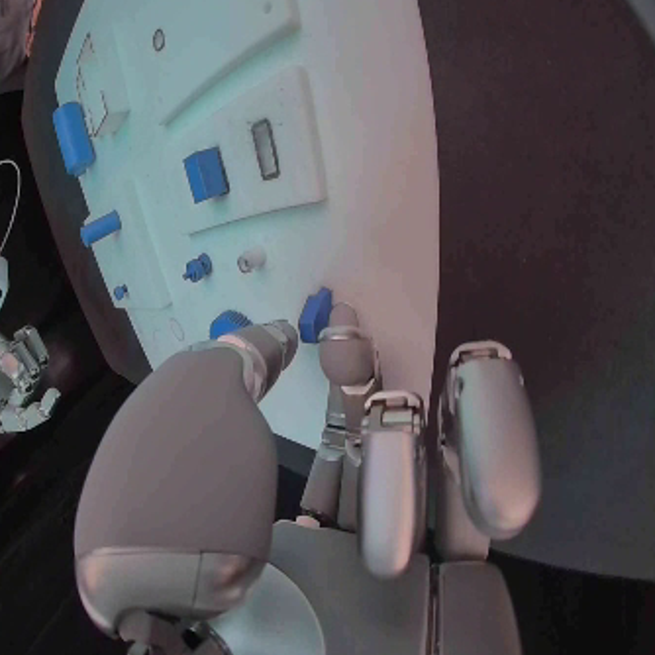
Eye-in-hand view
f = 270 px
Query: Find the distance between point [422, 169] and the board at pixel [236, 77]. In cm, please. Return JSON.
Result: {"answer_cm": 10.2}
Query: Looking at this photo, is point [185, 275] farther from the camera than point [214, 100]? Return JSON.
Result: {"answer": true}
